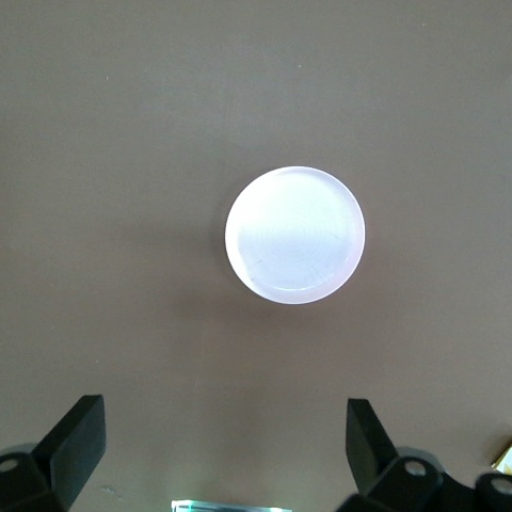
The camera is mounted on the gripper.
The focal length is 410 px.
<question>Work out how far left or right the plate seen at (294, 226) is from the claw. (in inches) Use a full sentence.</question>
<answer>In the left-right direction, the plate seen at (294, 226) is displaced from the claw by 2.6 inches right.</answer>
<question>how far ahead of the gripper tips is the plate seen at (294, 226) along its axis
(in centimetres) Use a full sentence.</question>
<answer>Ignoring sideways offset, the plate seen at (294, 226) is ahead of the fingertips along the tool axis by 39.9 centimetres.</answer>
